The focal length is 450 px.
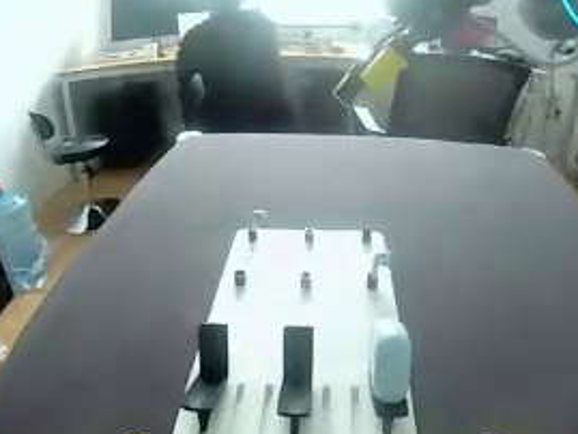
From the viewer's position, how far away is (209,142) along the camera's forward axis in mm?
804

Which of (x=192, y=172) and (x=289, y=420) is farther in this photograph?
(x=192, y=172)

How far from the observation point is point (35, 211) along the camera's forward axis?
2.241 m

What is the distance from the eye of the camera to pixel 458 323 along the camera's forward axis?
35.6cm

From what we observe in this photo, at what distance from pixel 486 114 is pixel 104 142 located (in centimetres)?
159.3

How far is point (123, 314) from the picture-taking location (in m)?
0.381

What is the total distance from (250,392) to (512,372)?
19.9 centimetres

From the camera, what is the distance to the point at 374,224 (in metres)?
0.514

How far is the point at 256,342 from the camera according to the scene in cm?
33.7

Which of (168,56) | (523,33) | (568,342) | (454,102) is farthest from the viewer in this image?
(523,33)

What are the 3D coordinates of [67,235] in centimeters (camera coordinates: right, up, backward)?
(-108.4, -6.1, -203.2)

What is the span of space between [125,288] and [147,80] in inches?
90.87

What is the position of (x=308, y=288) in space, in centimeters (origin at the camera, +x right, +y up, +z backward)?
(1.7, -6.4, -39.7)

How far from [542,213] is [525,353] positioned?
11.51 inches

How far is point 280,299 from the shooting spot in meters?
0.384

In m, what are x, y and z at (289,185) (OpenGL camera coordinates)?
(0.000, 0.042, -0.613)

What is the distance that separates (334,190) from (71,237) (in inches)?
70.32

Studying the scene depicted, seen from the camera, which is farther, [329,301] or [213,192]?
[213,192]

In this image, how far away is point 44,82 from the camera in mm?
2195

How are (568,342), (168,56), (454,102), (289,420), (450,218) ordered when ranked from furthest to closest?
(168,56)
(454,102)
(450,218)
(568,342)
(289,420)

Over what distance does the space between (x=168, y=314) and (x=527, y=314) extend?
1.057 feet

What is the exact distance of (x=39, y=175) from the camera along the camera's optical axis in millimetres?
2255

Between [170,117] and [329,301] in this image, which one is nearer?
[329,301]
